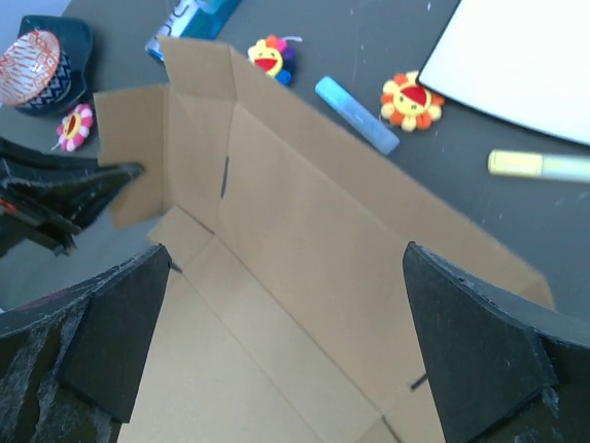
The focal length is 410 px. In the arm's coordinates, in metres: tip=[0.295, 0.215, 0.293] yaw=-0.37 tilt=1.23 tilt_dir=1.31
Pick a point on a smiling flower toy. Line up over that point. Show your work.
Smiling flower toy: pixel (271, 54)
Where the gripper would land: (364, 309)
Error right in the picture: about -0.095 m
Error up in the picture: about 0.301 m
Picture right, in the arm's axes = (cos(yaw), sin(yaw)) = (cos(-0.37), sin(-0.37)) = (0.932, -0.362)
Picture up, in the arm's axes = (-sin(yaw), cos(yaw)) = (0.362, 0.932)
Move = error right * picture right + error up * picture up = -0.095 * (0.932, -0.362) + 0.301 * (0.362, 0.932) = (0.020, 0.315) m
Goal = tip + move = (0.295, 0.215) + (0.020, 0.315) = (0.315, 0.530) m
Length of the move = sqrt(0.020^2 + 0.315^2) = 0.316 m
Lined up before moving (within 0.02 m)? 0.316 >= 0.02, so no
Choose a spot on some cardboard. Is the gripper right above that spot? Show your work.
Cardboard: pixel (285, 342)
Where the gripper would land: (364, 309)
Error right in the picture: about -0.081 m
Error up in the picture: about -0.031 m
Picture right, in the arm's axes = (cos(yaw), sin(yaw)) = (cos(-0.37), sin(-0.37)) = (0.932, -0.362)
Picture up, in the arm's axes = (-sin(yaw), cos(yaw)) = (0.362, 0.932)
Move = error right * picture right + error up * picture up = -0.081 * (0.932, -0.362) + (-0.031) * (0.362, 0.932) = (-0.087, 0.000) m
Goal = tip + move = (0.295, 0.215) + (-0.087, 0.000) = (0.208, 0.215) m
Length of the move = sqrt((-0.087)^2 + 0.000^2) = 0.087 m
Lined up (within 0.02 m)? 0.087 >= 0.02, so no
